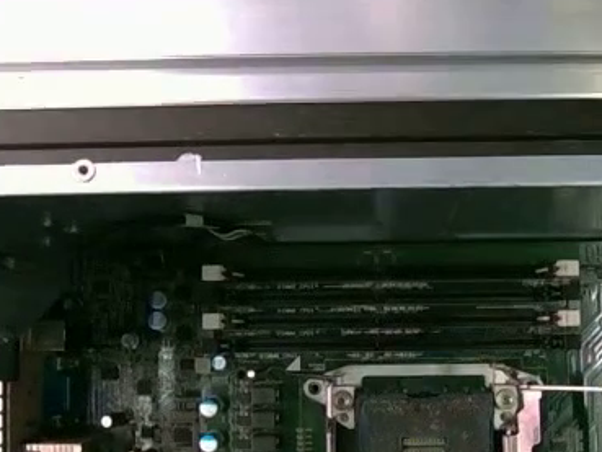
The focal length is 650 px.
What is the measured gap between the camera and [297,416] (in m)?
0.275

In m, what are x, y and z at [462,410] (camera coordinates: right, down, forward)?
(0.069, 0.078, 0.265)

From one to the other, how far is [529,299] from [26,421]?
0.700 ft

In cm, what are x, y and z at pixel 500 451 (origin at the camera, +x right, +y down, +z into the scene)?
(8.3, 9.4, 25.7)

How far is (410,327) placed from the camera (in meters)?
0.275

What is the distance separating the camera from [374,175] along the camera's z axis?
13.7 centimetres

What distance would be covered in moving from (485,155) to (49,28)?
0.269m

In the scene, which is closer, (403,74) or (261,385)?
(261,385)

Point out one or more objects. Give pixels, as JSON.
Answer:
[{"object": "thin wire locking lever", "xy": [597, 389]}]

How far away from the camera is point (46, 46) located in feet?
1.099

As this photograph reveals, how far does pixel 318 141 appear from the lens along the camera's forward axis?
0.139 meters

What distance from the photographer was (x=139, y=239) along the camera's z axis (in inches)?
10.84

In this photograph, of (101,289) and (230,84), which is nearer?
(101,289)

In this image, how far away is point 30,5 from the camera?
0.339m

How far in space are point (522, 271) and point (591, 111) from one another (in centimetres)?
14.9

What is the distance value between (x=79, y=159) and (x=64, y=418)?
0.574 feet

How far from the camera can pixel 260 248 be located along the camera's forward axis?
28.9 cm
